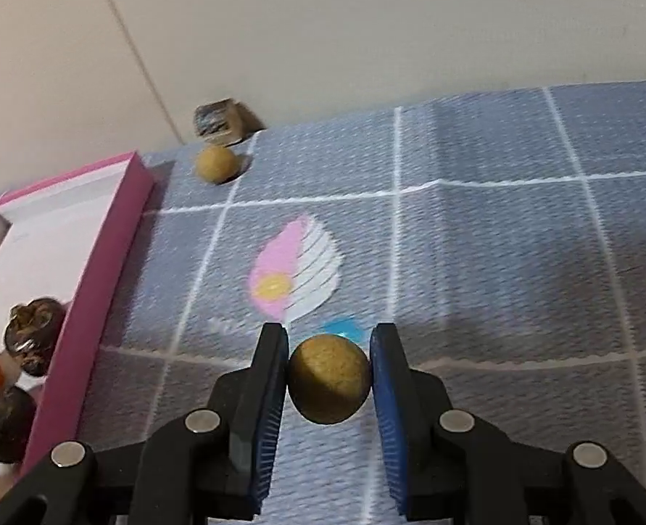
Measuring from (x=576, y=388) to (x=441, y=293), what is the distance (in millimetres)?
73

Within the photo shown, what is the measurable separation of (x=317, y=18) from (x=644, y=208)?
22.7 cm

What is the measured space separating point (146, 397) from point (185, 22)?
242mm

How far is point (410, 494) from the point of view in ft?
0.22

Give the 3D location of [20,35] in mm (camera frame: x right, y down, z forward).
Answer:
(-257, -182, 275)

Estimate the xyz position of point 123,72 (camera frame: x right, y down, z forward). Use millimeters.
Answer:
(-158, -145, 303)

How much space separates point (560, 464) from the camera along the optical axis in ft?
0.22

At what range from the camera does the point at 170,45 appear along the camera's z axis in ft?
0.93

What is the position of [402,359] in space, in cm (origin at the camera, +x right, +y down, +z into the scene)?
(1.8, 2.3, 10.1)

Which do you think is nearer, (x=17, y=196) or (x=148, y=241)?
(x=148, y=241)

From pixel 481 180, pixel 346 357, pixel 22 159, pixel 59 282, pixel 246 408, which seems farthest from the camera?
pixel 22 159

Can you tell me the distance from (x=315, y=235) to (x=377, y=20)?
0.477 ft

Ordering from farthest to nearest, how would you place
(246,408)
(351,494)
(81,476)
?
(351,494) → (246,408) → (81,476)

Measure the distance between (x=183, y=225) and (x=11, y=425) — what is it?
0.16 meters

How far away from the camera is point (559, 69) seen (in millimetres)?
256

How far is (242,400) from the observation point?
0.09 m

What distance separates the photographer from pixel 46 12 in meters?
0.26

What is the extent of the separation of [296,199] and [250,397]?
18.4 cm

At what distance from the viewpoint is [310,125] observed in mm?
305

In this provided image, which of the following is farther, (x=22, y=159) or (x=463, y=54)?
(x=22, y=159)

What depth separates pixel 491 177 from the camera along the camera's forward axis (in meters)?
0.23

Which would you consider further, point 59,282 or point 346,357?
point 59,282

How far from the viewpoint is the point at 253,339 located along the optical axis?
0.672 feet
